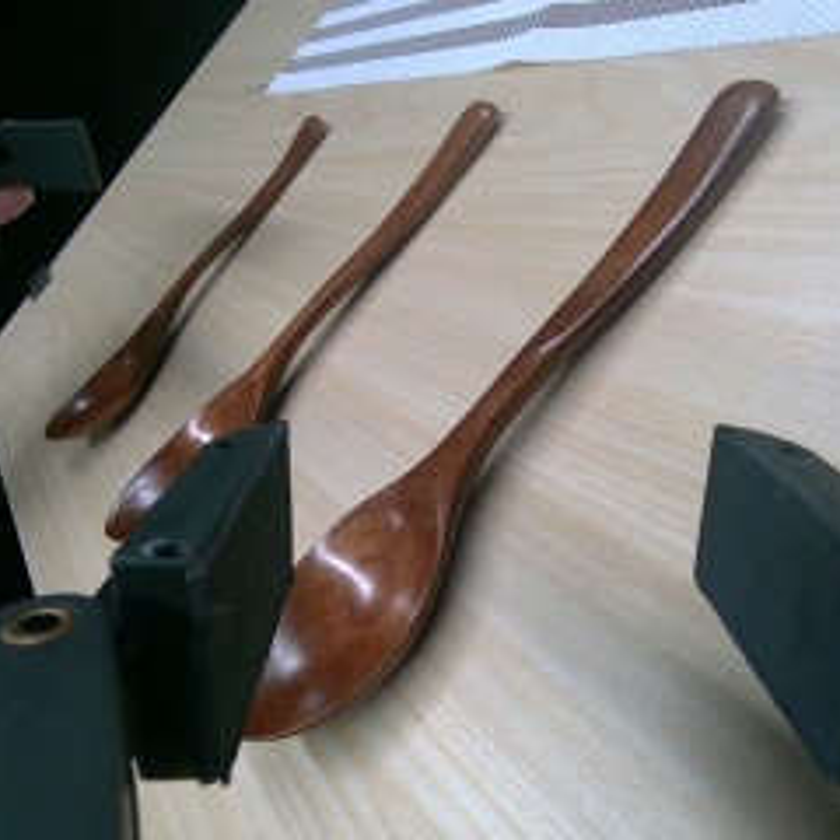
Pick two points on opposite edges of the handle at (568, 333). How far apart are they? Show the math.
Physical size: about 10.9 cm
Edge pixels: (456, 473), (770, 84)
Size in the image = sqrt((770 - 456)^2 + (473 - 84)^2) = 500 px
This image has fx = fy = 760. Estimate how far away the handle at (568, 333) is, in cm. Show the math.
Depth = focal length * physical size / size in the image = 760 * 10.9 / 500 = 16.6 cm
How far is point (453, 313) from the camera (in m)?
0.211
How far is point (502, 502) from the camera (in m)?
0.164
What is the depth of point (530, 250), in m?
0.203
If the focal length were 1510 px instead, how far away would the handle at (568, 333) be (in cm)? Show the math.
Depth = focal length * physical size / size in the image = 1510 * 10.9 / 500 = 32.9 cm
